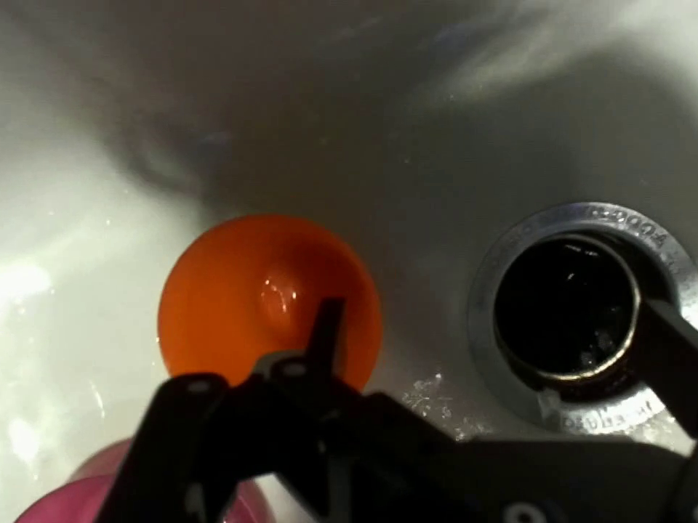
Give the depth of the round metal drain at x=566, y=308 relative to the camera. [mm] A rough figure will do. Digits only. 257
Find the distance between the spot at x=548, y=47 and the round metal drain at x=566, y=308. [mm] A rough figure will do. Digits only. 126
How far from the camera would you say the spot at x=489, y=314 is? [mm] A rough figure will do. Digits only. 259
